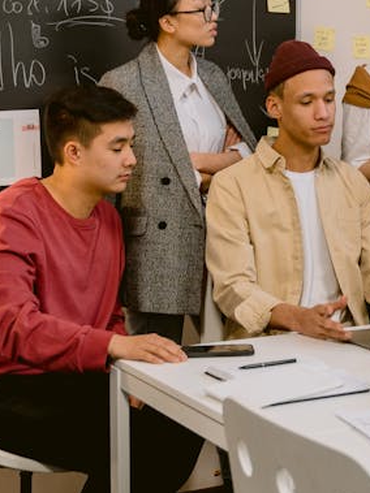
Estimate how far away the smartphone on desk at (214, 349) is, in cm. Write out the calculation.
Opposite edges: (184, 351), (254, 349)
Physical size ≈ 13.9 cm
Size in the image = sqrt((254 - 184)^2 + (351 - 349)^2) = 70 px
Focal length ≈ 1160 px
Depth = focal length * physical size / size in the image = 1160 * 13.9 / 70 = 230.3 cm
